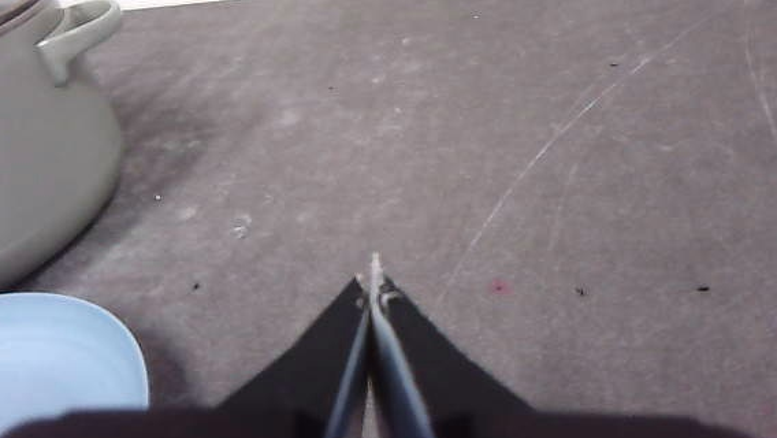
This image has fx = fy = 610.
Vertical misalignment, gripper frame, to the plate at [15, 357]: how much and which way? Round it. Reply in plain English. -> The up/down offset of the plate from the tool axis, in the gripper's frame, is 12 centimetres down.
Where does the plate sit, left or right, with respect to the gripper? Reply in plain English. -> The plate lies to the gripper's left.
How much distance separates the camera from the plate? Round it. Reply in plain English. -> The plate sits 30 centimetres from the camera.
